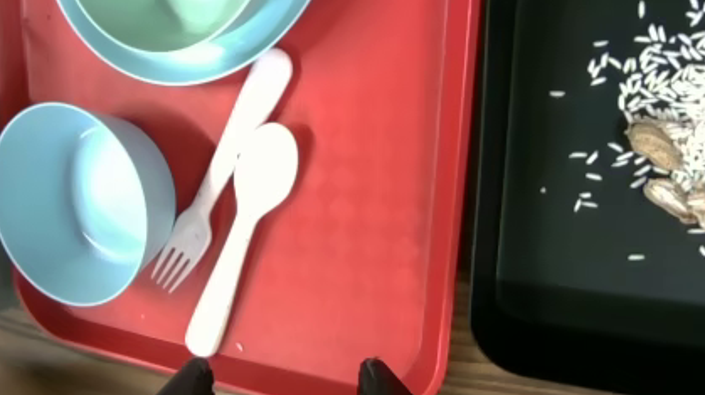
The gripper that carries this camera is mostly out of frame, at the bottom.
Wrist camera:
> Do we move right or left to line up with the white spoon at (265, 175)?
left
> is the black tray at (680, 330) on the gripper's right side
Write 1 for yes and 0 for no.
1
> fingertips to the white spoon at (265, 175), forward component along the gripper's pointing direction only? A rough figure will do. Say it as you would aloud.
two hundred one millimetres
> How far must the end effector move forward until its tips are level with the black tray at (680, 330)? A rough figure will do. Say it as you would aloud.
one hundred twenty-two millimetres
